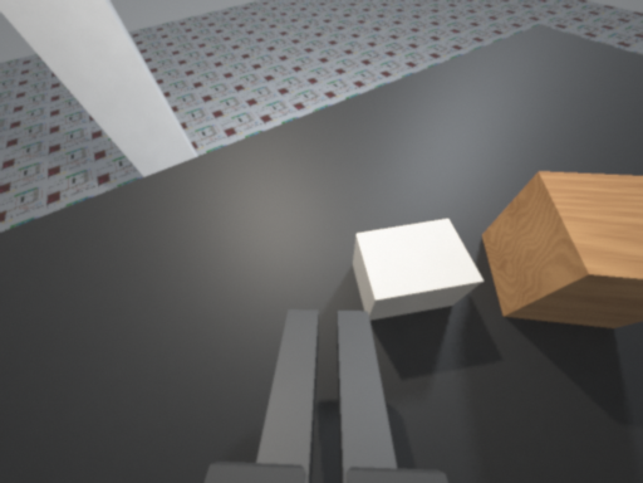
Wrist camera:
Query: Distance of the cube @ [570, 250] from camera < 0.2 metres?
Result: yep
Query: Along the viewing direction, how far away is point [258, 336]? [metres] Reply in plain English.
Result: The camera is 0.146 metres from point [258, 336].
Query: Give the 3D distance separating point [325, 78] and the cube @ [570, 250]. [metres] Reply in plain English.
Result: Close to 2.480 metres.
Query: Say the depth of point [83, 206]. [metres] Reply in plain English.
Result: I'd say 0.211 metres.
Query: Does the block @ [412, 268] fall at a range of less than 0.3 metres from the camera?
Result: yep
